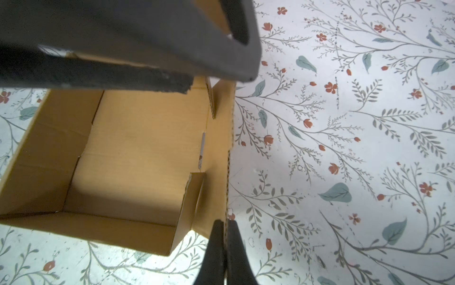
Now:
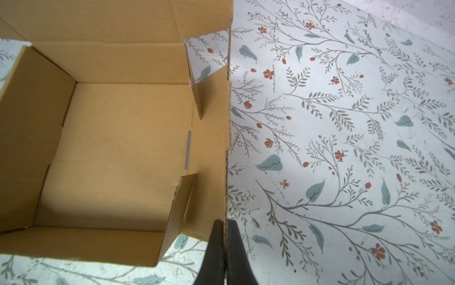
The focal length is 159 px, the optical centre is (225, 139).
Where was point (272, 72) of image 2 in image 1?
[335, 85]
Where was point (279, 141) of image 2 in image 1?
[347, 167]
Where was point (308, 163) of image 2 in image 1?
[384, 196]
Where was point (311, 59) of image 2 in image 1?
[383, 68]
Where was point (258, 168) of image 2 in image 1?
[322, 197]
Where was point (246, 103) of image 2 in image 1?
[305, 121]
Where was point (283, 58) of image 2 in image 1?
[347, 68]
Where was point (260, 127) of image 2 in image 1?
[323, 149]
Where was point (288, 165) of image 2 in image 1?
[358, 197]
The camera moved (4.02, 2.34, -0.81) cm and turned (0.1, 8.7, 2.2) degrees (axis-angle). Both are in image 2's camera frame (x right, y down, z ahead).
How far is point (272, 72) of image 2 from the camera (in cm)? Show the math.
In image 1: (335, 85)
Lens distortion: small
Without the rotation = (335, 85) rotated by (-0.1, -8.7, -2.2) degrees = (301, 86)
Shift in x = 301 - 272 = 29 px
Pixels from centre = 301 - 225 = 76 px
Depth = (focal length × move right - pixels from centre × move ahead) / shift = (159 × 4.02 - 76 × (-0.81)) / 29 = (639.18 - (-61.56)) / 29 = 700.74 / 29 = 24.2 cm
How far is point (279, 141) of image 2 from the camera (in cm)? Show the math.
In image 1: (347, 167)
Lens distortion: small
Without the rotation = (347, 167) rotated by (-0.1, -8.7, -2.2) degrees = (313, 161)
Shift in x = 313 - 279 = 34 px
Pixels from centre = 313 - 225 = 88 px
Depth = (focal length × move right - pixels from centre × move ahead) / shift = (159 × 4.02 - 88 × (-0.81)) / 34 = (639.18 - (-71.28)) / 34 = 710.46 / 34 = 20.9 cm
